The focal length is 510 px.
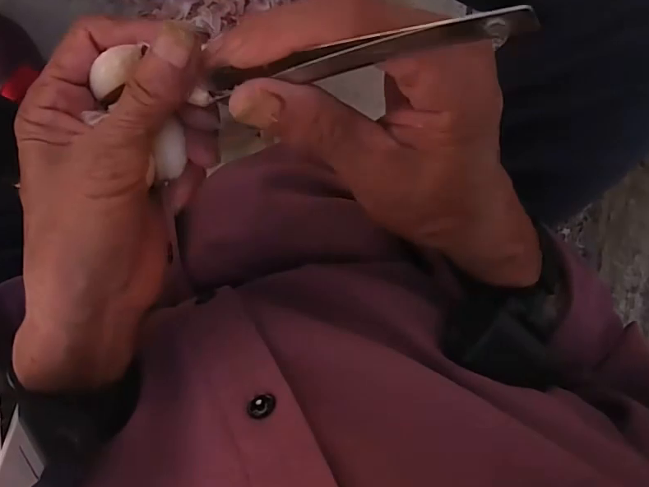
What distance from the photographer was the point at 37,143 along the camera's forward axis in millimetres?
163

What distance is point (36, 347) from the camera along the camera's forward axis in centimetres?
17.4

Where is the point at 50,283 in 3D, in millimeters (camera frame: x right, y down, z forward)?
(-97, 15, 162)

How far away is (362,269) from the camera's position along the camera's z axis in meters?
0.269

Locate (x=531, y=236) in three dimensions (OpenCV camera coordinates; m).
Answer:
(0.103, -0.003, 0.234)

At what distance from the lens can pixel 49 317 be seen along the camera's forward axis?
16.7cm

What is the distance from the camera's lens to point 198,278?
0.956ft

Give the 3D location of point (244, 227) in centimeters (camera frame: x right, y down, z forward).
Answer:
(-4.8, -1.0, 30.1)

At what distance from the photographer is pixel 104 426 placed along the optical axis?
0.202 m

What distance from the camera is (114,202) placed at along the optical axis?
0.159 metres

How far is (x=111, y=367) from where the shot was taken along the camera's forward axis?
0.200 meters

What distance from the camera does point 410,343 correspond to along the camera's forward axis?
22.3 cm
